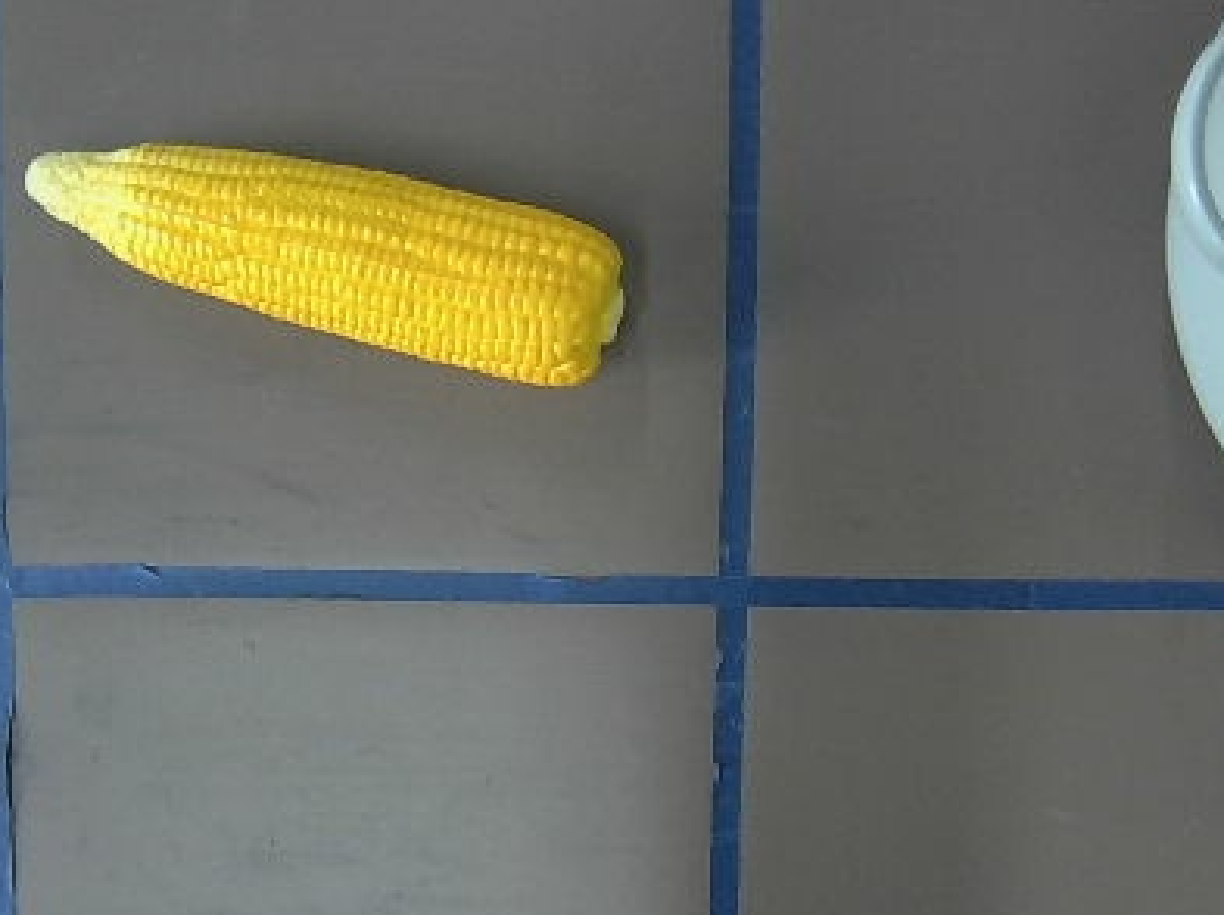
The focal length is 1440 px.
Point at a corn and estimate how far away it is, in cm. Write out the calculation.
Position in the image: (344, 253)
Edge pixels: (27, 177), (621, 317)
Apparent span = sqrt((621 - 27)^2 + (317 - 177)^2) = 610 px
Actual span: about 18.4 cm
Depth = focal length * actual span / apparent span = 1440 * 18.4 / 610 = 43.4 cm
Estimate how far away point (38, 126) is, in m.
0.45
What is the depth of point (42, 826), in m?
0.47
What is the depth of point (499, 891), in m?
0.48
